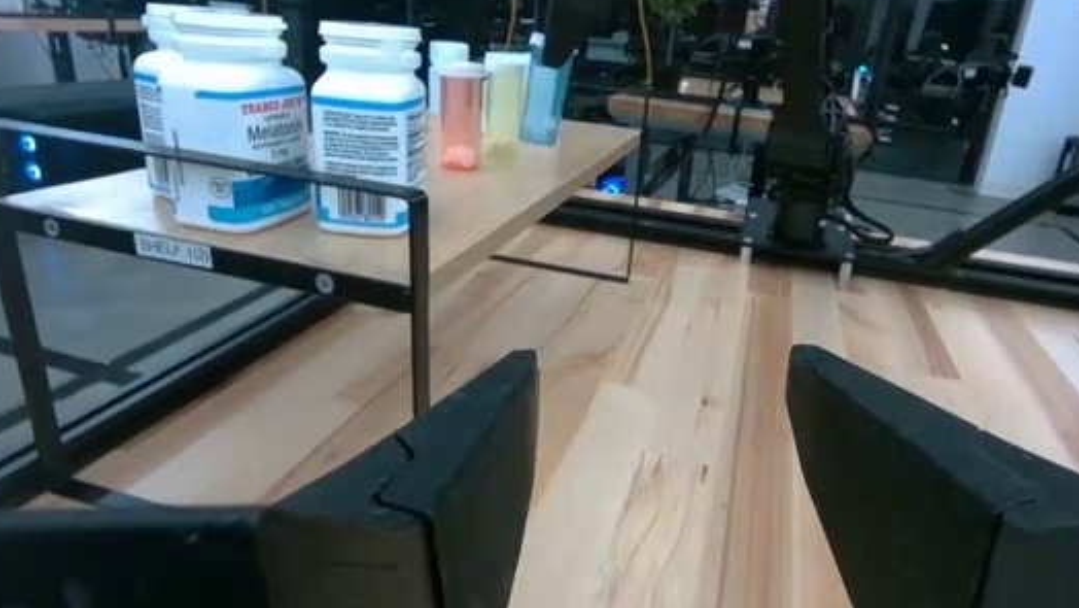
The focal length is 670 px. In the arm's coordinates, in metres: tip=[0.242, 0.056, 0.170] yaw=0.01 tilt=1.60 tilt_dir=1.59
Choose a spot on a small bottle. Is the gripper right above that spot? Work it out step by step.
Small bottle: at (464, 73)
Spot straight below the gripper: below the image
Offset right in the image ≈ -0.094 m
Offset up in the image ≈ 0.301 m
Image right, in the arm's axes = (cos(yaw), sin(yaw)) = (cos(0.01), sin(0.01)) = (1.000, 0.010)
Image up, in the arm's axes = (-sin(yaw), cos(yaw)) = (-0.010, 1.000)
Move = offset right * image right + offset up * image up = -0.094 * (1.000, 0.010) + 0.301 * (-0.010, 1.000) = (-0.097, 0.300) m
New position = tip + move = (0.242, 0.056) + (-0.097, 0.300) = (0.145, 0.356) m
Distance to move = sqrt((-0.097)^2 + 0.300^2) = 0.315 m
Lined up (within 0.02 m)? 0.315 >= 0.02, so no
